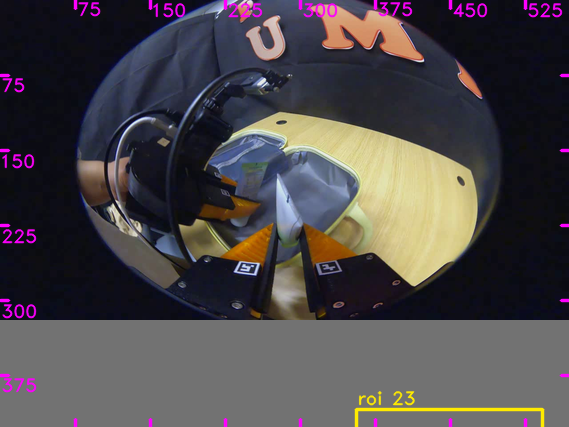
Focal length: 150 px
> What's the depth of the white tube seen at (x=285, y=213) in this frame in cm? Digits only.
11.7
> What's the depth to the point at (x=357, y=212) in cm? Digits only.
20.2
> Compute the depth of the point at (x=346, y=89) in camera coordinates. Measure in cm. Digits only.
40.8
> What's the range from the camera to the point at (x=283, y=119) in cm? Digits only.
64.7
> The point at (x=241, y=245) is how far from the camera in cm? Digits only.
9.1
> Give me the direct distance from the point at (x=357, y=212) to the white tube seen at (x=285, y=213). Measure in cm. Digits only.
15.3
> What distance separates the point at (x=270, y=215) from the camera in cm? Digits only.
26.1
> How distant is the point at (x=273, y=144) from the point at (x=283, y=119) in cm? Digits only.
30.8
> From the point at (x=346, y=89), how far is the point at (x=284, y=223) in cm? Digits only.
51.8
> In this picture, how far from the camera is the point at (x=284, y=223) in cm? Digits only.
11.6
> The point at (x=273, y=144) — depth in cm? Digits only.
39.5
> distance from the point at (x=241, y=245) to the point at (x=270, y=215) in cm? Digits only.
17.4
